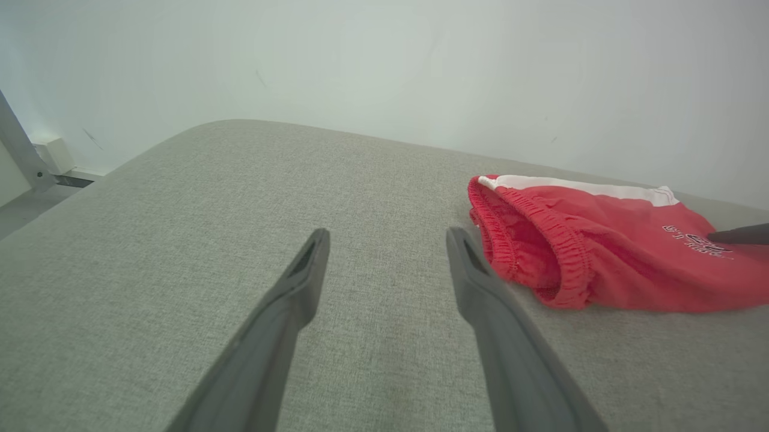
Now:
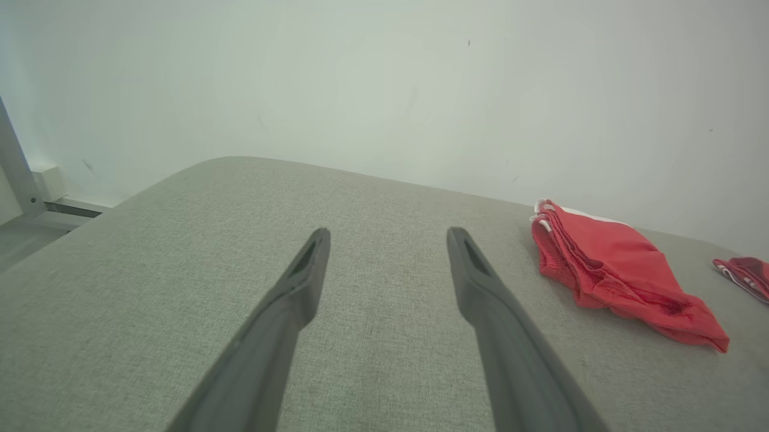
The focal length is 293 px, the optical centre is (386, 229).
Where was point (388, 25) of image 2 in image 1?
out of view
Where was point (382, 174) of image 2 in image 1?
[399, 136]
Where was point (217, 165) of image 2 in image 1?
[206, 131]
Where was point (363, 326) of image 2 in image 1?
[357, 349]
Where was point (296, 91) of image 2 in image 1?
[296, 38]
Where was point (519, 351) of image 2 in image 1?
on the gripper
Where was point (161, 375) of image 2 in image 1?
[98, 416]
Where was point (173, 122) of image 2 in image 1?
[167, 83]
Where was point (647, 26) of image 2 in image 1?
out of view
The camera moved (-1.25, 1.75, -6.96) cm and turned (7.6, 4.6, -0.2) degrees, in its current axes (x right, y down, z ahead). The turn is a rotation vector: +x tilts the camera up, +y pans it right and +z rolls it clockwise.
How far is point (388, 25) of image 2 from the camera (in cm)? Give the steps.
Same point in image 1: out of view, so can't triangulate
Estimated depth ≈ 54.6 cm
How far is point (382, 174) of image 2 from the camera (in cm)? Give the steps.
Same point in image 1: (399, 136)
Lens distortion: small
Corrected for the turn = (399, 136) rotated by (-7.6, -4.6, 0.2) degrees = (376, 177)
Shift in x = 376 - 382 = -6 px, too small to triangulate
Estimated depth ≈ 68.6 cm
